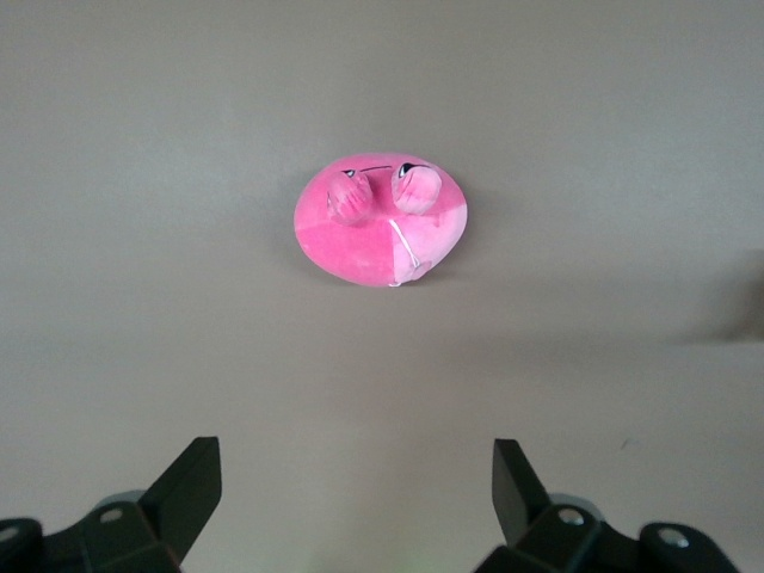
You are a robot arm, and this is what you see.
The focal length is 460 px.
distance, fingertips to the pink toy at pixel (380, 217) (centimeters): 31
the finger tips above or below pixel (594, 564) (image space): above
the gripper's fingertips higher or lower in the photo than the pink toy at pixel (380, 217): lower
